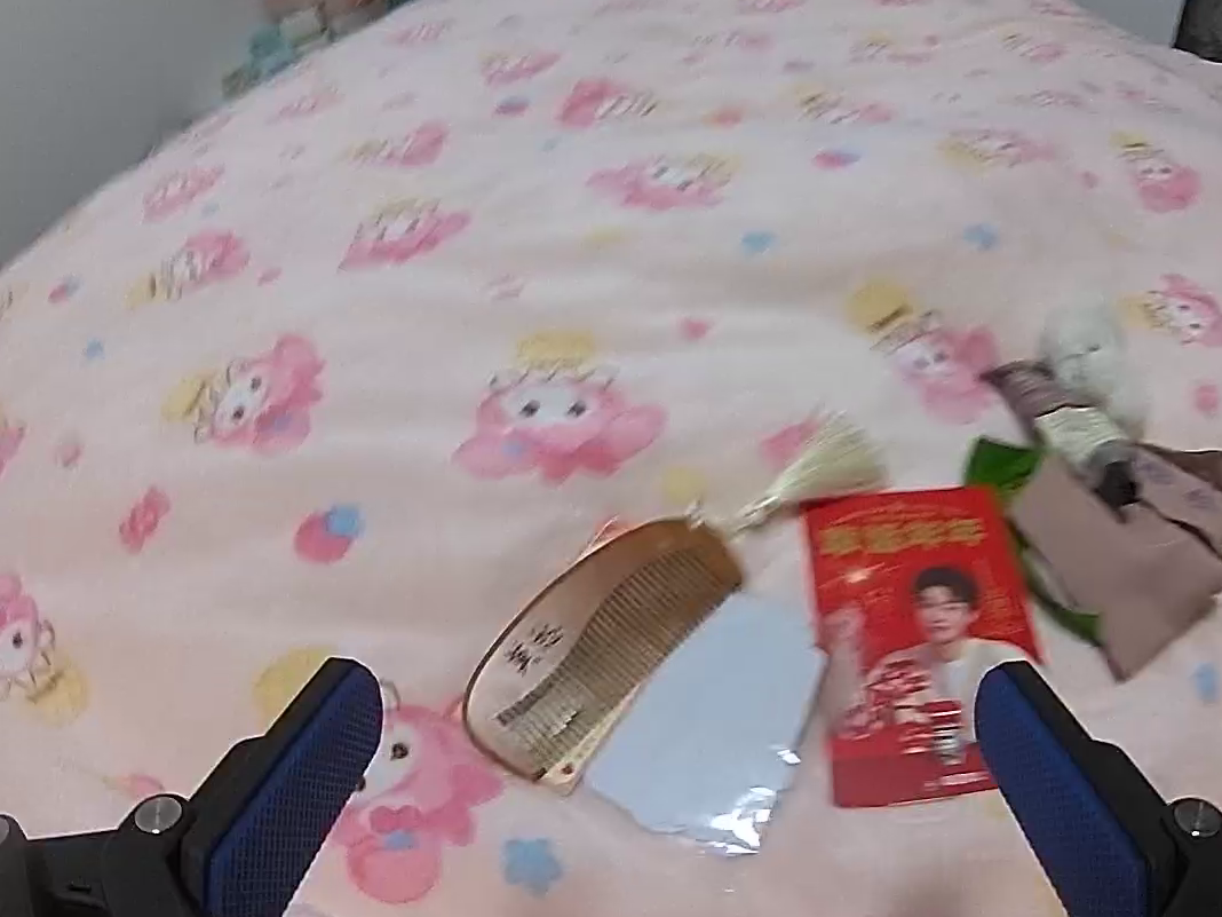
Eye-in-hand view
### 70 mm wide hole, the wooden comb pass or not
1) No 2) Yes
2

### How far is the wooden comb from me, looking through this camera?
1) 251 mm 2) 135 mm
1

